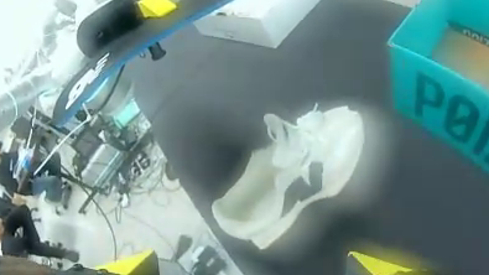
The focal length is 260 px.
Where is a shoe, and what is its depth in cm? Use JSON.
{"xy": [311, 157], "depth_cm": 37.6}
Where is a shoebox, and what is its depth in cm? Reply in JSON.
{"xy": [259, 19], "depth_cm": 56.4}
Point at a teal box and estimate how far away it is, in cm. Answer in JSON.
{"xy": [477, 114], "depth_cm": 24.5}
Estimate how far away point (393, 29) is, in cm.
49.5
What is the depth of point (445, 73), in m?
0.251
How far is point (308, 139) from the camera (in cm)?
37.8
